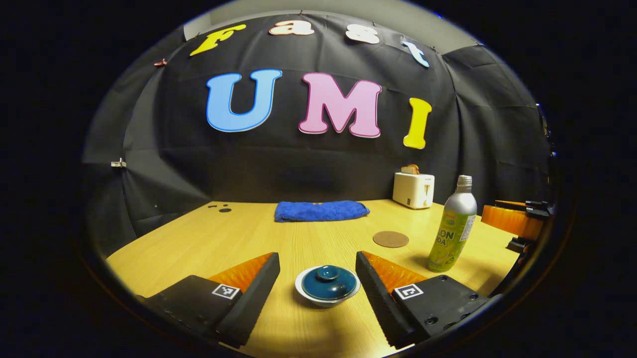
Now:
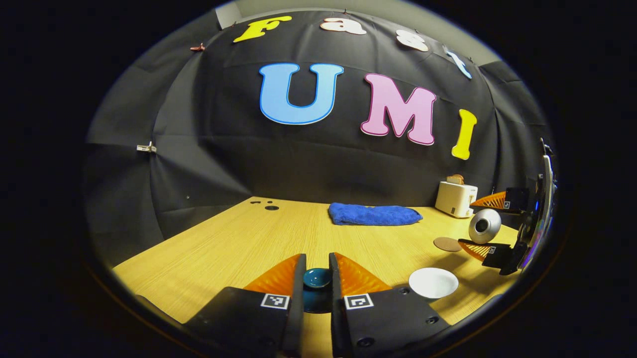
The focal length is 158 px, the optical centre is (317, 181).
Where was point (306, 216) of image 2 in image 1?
[253, 216]
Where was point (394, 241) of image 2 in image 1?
[329, 237]
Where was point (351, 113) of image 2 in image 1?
[291, 114]
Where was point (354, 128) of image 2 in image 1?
[294, 128]
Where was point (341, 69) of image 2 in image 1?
[280, 73]
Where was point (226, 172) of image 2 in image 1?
[185, 181]
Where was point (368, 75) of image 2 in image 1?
[306, 75]
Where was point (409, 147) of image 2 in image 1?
[353, 142]
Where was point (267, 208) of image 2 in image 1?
[221, 211]
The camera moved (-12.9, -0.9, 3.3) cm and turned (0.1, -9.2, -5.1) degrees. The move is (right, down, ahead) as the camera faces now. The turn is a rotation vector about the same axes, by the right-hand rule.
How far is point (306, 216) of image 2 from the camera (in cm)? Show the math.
Match in image 1: (253, 216)
Lens distortion: too large to triangulate
Estimated depth ≈ 54.0 cm
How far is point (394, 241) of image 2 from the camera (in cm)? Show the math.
Match in image 1: (329, 237)
Lens distortion: too large to triangulate
Estimated depth ≈ 36.4 cm
